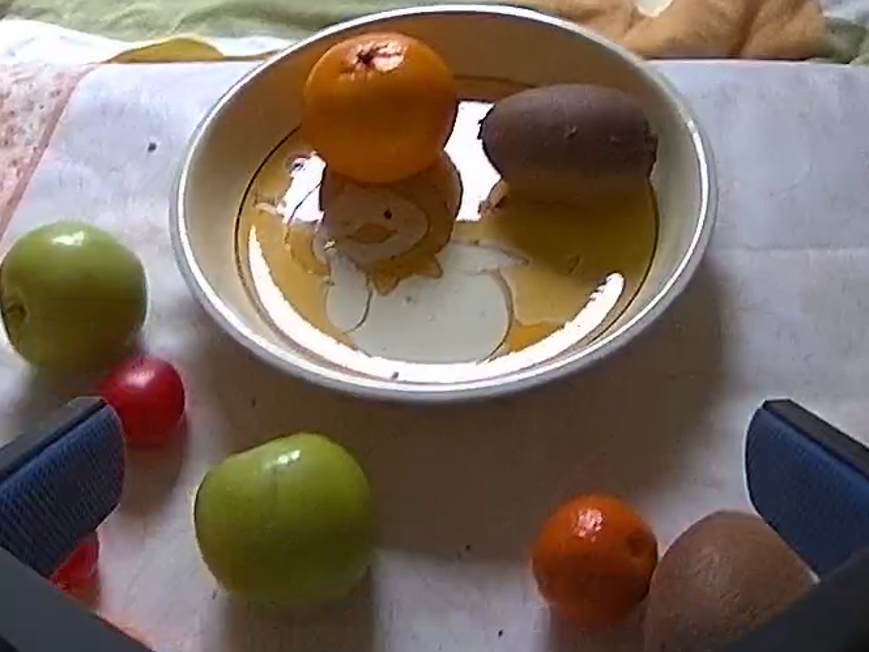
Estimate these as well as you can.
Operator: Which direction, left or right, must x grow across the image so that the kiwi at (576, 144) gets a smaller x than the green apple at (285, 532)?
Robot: Left.
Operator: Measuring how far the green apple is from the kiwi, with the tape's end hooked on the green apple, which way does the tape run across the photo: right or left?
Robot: Right.
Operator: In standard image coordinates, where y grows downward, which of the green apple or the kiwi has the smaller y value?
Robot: The kiwi.
